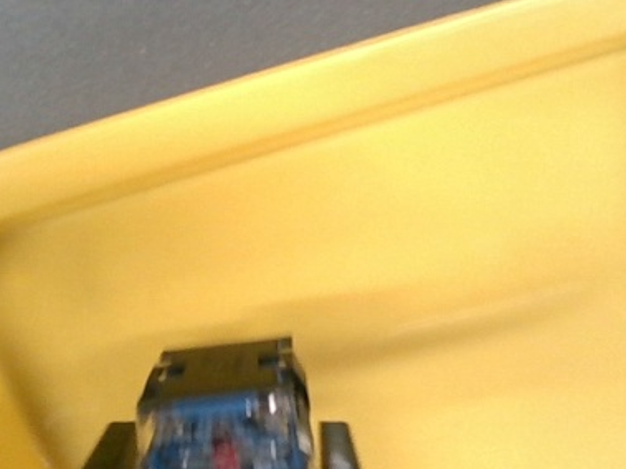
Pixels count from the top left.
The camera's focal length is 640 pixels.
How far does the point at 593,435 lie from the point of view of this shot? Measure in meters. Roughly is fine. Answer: approximately 0.22 m
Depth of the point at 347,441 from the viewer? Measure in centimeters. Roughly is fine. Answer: approximately 15 cm
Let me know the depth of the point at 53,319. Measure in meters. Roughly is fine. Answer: approximately 0.18 m
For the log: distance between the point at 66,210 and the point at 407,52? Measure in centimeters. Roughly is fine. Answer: approximately 10 cm
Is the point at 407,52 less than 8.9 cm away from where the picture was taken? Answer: no
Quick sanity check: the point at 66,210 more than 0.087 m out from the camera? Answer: yes
